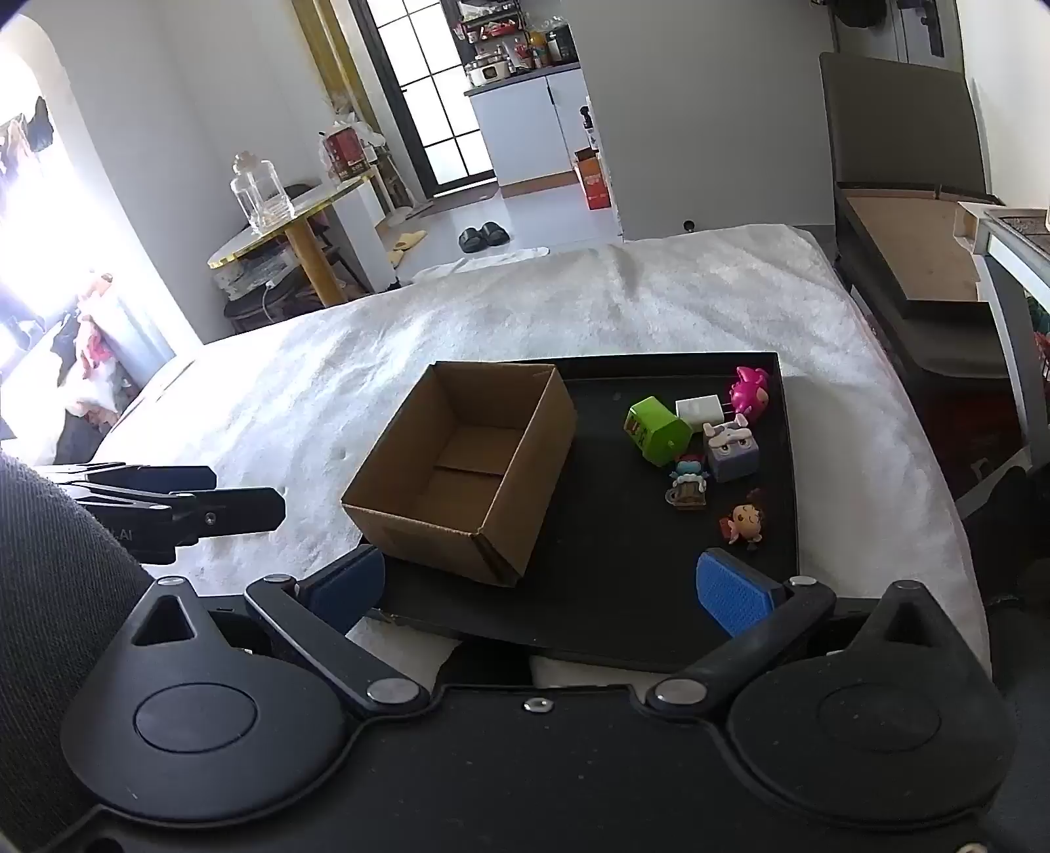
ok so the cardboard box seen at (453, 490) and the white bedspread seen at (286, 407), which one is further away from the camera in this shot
the white bedspread
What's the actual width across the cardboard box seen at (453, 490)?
16.6 cm
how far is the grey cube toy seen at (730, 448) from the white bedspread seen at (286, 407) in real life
68.2 cm
